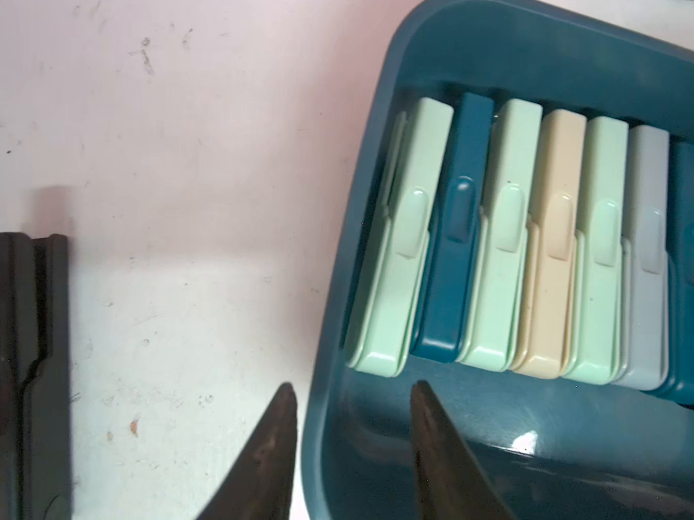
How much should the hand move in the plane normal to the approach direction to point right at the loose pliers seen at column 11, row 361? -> Left 14.7cm, then down 3.6cm
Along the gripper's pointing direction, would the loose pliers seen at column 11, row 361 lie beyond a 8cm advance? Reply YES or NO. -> NO
